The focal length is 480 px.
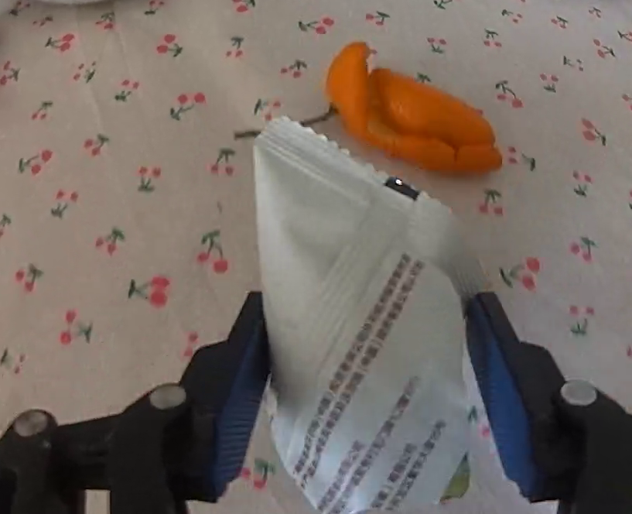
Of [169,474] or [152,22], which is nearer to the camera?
[169,474]

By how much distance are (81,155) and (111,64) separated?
5.4cm

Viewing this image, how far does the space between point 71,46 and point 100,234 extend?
11.4 cm

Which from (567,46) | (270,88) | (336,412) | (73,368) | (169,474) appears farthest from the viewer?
(567,46)

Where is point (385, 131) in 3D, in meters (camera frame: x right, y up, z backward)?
(0.026, 0.048, -0.176)

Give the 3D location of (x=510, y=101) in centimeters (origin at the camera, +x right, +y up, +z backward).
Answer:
(9.1, 7.2, -20.2)

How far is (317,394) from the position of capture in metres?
0.102

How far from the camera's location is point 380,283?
0.329 ft

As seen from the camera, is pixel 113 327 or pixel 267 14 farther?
pixel 267 14

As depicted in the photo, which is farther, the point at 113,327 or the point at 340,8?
the point at 340,8

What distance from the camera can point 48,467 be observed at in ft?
0.216

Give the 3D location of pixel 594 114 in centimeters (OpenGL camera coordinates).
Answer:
(13.9, 6.9, -20.1)

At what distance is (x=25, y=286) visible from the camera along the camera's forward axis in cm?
16.9

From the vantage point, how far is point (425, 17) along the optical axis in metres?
0.221

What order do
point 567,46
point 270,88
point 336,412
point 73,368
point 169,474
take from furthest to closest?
point 567,46 > point 270,88 > point 73,368 > point 336,412 > point 169,474

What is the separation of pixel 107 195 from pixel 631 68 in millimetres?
286

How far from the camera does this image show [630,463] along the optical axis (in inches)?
2.22

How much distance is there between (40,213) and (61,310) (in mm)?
45

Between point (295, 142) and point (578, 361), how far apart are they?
0.425 ft

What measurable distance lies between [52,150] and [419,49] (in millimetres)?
183

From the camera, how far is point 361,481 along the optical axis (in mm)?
103

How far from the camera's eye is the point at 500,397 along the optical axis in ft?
0.285

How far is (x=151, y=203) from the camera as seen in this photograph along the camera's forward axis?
185mm
